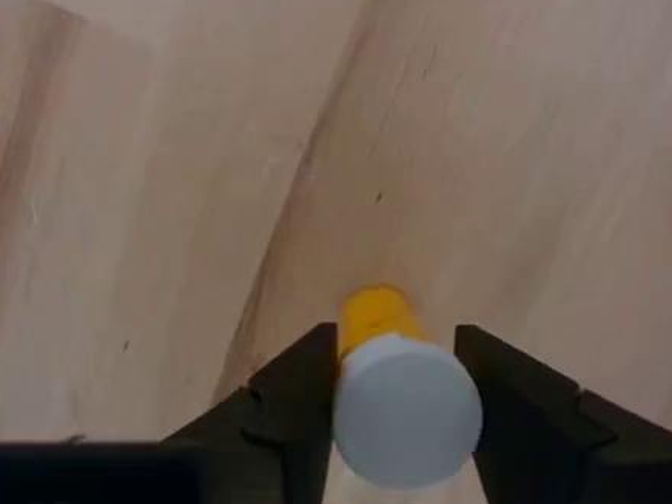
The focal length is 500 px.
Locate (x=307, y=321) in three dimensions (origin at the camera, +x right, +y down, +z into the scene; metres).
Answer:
(-0.008, 0.020, 0.147)

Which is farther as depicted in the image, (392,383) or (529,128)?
(529,128)

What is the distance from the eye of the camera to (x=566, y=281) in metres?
0.142

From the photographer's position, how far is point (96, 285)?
0.486ft

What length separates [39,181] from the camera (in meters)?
0.144

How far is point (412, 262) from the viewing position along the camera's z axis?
0.469 ft

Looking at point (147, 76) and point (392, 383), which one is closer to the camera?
point (392, 383)

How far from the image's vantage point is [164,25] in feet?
0.446

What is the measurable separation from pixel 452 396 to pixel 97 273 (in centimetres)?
11.1

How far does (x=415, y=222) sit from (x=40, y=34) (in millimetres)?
113

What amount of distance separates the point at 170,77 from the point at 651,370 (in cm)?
16.3

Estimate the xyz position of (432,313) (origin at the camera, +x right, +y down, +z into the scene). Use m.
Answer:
(0.028, 0.018, 0.145)

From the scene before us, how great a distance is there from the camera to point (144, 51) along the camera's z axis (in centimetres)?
13.7

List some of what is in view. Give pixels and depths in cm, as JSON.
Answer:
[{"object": "small bottle", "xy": [395, 398], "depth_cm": 8.3}]

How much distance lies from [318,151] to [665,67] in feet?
0.319

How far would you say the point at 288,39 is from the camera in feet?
0.443

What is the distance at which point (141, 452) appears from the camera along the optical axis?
0.117 ft
